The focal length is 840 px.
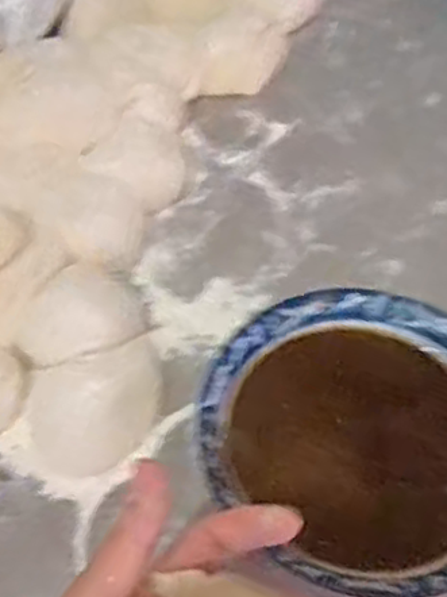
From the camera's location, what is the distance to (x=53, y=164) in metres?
0.56

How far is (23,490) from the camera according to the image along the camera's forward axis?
0.47m

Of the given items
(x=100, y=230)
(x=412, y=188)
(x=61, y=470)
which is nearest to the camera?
(x=61, y=470)

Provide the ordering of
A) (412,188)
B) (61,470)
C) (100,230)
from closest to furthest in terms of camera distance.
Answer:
1. (61,470)
2. (100,230)
3. (412,188)

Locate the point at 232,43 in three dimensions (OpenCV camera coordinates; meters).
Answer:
(0.004, -0.177, 0.628)

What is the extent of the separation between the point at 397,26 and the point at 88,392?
0.41 m

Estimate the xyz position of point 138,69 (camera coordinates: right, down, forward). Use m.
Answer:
(-0.063, -0.160, 0.618)

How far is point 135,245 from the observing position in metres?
0.56

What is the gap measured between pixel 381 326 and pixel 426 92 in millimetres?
246

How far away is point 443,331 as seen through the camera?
1.603 ft

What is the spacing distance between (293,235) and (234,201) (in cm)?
4.8

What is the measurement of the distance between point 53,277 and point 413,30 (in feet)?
1.21

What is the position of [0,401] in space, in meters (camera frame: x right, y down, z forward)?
(-0.131, 0.061, 0.480)

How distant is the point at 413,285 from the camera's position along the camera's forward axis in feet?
1.85

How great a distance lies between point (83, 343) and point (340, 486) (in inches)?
6.49

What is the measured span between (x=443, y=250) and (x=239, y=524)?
11.85 inches

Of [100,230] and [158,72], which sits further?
[158,72]

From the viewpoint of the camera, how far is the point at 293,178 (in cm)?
61.7

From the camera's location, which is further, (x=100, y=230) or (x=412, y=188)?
(x=412, y=188)

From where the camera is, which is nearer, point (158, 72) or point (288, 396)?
point (288, 396)

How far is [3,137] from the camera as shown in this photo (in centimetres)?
56.6

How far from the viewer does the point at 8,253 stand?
1.676 ft

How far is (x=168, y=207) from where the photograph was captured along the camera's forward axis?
22.94 inches
